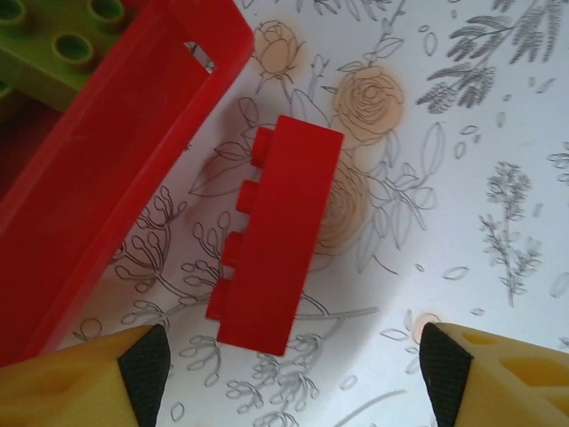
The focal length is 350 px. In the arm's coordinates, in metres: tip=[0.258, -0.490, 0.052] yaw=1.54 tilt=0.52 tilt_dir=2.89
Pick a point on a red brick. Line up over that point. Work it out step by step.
Red brick: pixel (276, 236)
Going straight down, the gripper lands at: (294, 340)
Offset right in the image ≈ -0.005 m
Offset up in the image ≈ 0.028 m
Image right, in the arm's axes = (cos(yaw), sin(yaw)) = (cos(1.54), sin(1.54)) = (0.031, 1.000)
Image up, in the arm's axes = (-sin(yaw), cos(yaw)) = (-1.000, 0.031)
Move = offset right × image right + offset up × image up = -0.005 × (0.031, 1.000) + 0.028 × (-1.000, 0.031) = (-0.028, -0.004) m
Goal = tip + move = (0.258, -0.490) + (-0.028, -0.004) = (0.230, -0.494) m
Distance to move = √((-0.028)² + (-0.004)²) = 0.028 m
Already lined up (within 0.02 m)? 0.028 ≥ 0.02, so no
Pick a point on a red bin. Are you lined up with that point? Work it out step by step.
Red bin: pixel (107, 187)
Going straight down, the gripper lands at: (294, 340)
Offset right in the image ≈ -0.045 m
Offset up in the image ≈ 0.041 m
Image right, in the arm's axes = (cos(yaw), sin(yaw)) = (cos(1.54), sin(1.54)) = (0.031, 1.000)
Image up, in the arm's axes = (-sin(yaw), cos(yaw)) = (-1.000, 0.031)
Move = offset right × image right + offset up × image up = -0.045 × (0.031, 1.000) + 0.041 × (-1.000, 0.031) = (-0.042, -0.044) m
Goal = tip + move = (0.258, -0.490) + (-0.042, -0.044) = (0.216, -0.534) m
Distance to move = √((-0.042)² + (-0.044)²) = 0.061 m
Lined up (within 0.02 m)? 0.061 ≥ 0.02, so no
